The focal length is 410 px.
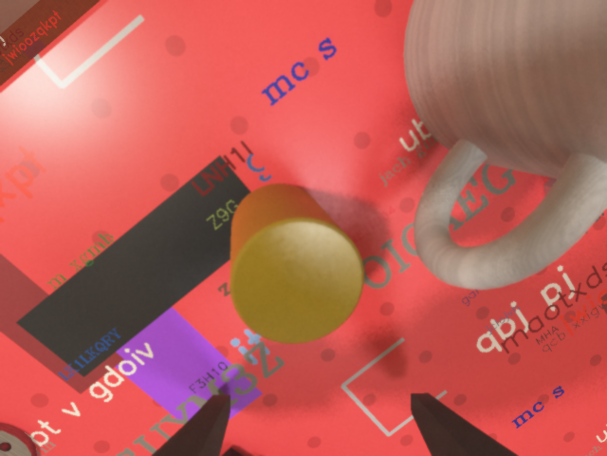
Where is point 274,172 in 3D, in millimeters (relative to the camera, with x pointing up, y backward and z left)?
(18, -135, 10)

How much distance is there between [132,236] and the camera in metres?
0.133

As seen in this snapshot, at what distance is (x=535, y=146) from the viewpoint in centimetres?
9.2

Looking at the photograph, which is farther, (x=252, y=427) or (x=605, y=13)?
(x=252, y=427)

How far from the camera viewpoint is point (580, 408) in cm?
18.7

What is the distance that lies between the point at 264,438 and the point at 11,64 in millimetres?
973

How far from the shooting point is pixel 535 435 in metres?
0.187

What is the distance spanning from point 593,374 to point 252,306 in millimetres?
174

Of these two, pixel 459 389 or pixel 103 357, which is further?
pixel 459 389

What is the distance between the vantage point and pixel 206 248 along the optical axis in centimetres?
13.8

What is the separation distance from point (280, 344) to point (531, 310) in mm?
104

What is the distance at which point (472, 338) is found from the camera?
0.546ft

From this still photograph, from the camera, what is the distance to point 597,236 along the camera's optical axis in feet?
0.533

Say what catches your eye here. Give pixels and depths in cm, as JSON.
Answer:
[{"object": "cylinder", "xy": [291, 266], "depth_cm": 9.4}, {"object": "mug", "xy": [510, 116], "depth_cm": 9.1}]

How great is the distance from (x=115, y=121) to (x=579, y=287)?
186mm

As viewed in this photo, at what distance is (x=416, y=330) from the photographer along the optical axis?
0.528 ft

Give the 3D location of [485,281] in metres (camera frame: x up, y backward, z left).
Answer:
(-0.012, -0.088, -0.039)
